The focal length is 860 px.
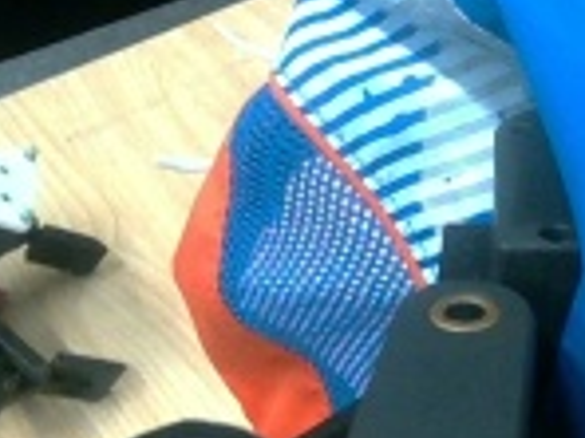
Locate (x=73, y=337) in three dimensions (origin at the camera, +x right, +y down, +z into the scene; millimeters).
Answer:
(-120, 66, 539)

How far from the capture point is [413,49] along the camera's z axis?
0.14 meters

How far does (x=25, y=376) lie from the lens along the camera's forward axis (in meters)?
0.46

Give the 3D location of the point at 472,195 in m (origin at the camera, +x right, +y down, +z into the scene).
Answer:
(0.027, -0.003, 0.125)

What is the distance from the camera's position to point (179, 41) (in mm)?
747

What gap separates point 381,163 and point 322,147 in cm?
1.2

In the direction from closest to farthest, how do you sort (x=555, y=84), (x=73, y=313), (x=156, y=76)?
(x=555, y=84)
(x=73, y=313)
(x=156, y=76)

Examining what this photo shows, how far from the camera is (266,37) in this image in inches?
29.03

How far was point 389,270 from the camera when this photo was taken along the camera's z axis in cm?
13.1

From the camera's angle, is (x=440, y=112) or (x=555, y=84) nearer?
(x=555, y=84)

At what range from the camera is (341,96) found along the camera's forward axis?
14.0 cm

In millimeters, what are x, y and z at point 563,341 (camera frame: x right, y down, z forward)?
(26, 12, 81)

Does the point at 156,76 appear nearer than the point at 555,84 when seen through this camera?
No

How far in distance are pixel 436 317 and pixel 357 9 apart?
0.273ft

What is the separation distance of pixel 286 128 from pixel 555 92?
0.204 feet

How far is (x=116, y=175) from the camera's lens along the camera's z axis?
63.3 cm

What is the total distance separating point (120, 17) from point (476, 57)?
1630 millimetres

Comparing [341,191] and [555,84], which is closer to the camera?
[555,84]

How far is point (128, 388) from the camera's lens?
0.51 metres

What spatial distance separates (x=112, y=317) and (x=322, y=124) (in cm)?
42.5

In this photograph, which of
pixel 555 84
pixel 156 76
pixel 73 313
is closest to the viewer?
pixel 555 84

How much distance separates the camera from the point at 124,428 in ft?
1.61

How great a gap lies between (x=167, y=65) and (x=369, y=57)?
0.60 meters
